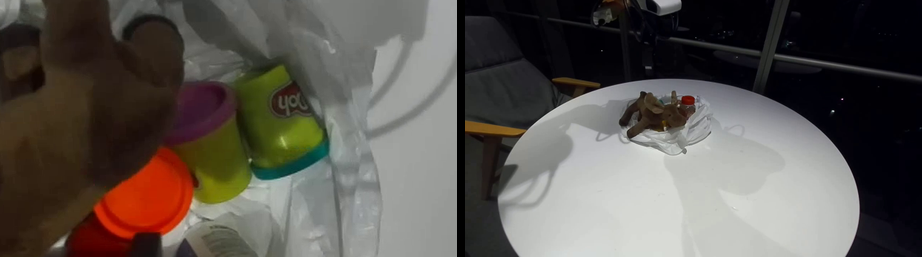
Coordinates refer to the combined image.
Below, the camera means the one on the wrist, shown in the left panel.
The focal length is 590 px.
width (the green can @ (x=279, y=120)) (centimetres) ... 4
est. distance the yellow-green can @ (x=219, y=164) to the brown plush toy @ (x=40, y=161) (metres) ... 0.13
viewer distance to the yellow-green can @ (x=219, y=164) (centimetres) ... 31
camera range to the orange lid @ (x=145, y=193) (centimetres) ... 29
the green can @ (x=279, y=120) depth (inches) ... 12
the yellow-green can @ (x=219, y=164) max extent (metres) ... 0.07
